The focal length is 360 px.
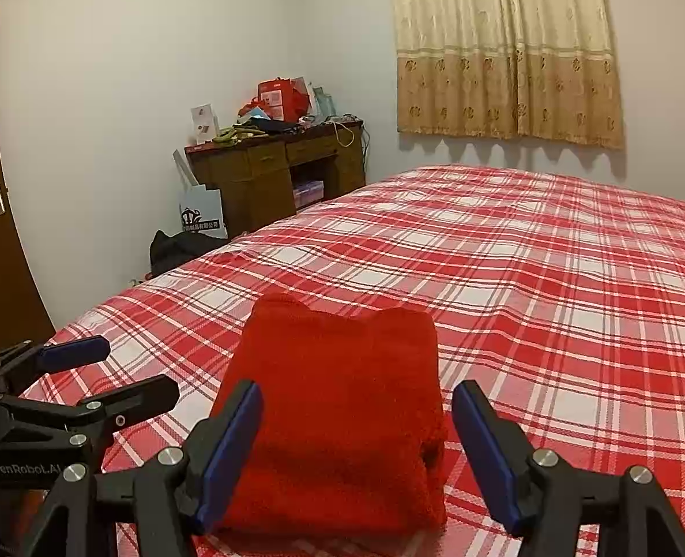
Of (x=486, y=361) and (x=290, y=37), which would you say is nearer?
(x=486, y=361)

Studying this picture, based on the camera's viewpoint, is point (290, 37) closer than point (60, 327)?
No

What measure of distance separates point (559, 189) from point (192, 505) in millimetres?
1223

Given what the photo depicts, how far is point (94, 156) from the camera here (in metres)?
1.506

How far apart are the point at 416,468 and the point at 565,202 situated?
918 millimetres

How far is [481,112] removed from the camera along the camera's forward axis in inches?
75.02

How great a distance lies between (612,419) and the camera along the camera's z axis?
231 millimetres

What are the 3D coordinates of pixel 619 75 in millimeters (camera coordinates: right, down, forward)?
(1576, -1202, 1310)

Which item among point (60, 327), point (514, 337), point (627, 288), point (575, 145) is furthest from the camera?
point (575, 145)

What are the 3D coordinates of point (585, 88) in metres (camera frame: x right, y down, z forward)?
(1.374, -1.113, 1.454)

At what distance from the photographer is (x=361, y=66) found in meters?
2.311

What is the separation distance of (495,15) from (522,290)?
207.5 centimetres

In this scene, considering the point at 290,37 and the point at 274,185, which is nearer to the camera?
the point at 274,185

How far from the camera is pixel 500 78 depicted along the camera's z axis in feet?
5.648

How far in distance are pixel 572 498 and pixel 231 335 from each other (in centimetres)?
42.0

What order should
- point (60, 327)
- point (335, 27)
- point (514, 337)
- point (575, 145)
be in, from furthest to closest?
point (335, 27) > point (575, 145) > point (60, 327) > point (514, 337)

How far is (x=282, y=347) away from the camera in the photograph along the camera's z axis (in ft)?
1.070

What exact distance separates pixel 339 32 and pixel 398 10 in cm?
55.6

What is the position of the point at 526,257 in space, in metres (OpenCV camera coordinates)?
(0.307, -0.037, 0.537)

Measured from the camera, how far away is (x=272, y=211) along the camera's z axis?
77.48 inches

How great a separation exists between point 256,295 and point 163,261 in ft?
5.125

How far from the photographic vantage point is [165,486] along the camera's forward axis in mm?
65

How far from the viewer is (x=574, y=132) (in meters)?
1.613
